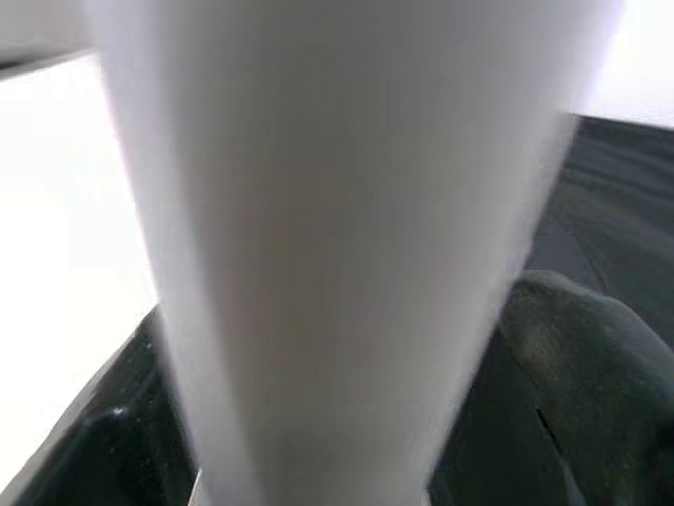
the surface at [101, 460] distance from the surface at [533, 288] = 3 in
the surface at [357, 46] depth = 2 in
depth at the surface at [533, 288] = 3 in
